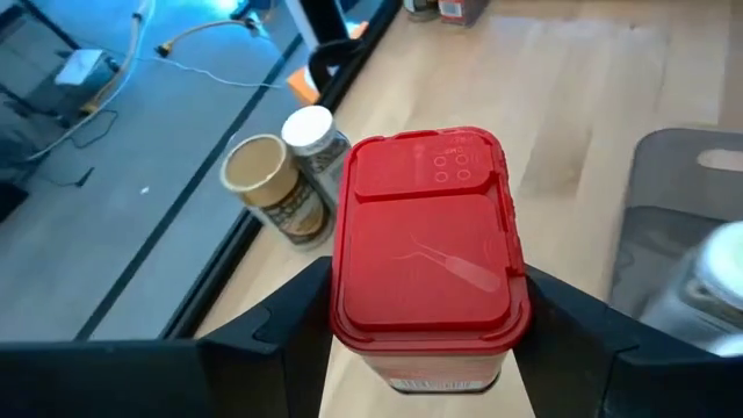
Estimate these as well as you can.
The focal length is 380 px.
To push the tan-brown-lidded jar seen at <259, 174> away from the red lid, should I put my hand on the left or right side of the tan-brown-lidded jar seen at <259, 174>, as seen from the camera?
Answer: right
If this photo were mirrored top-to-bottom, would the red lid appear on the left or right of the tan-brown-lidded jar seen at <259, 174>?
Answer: right
